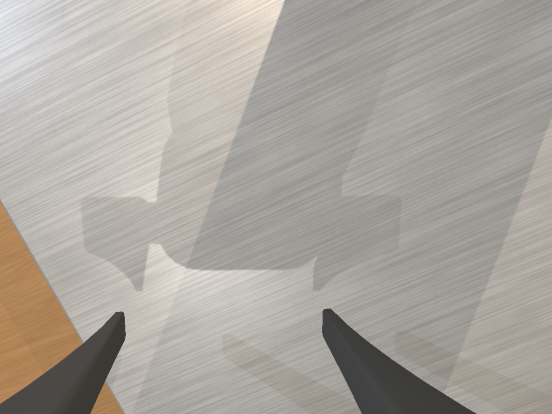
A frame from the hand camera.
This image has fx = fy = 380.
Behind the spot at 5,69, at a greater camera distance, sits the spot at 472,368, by 5.2 cm.
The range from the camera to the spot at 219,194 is 16.1 cm.
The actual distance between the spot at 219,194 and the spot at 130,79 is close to 5.9 cm.
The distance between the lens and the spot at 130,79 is 14.7 cm.
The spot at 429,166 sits 17.0 cm from the camera.
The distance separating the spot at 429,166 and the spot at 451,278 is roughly 5.1 cm.
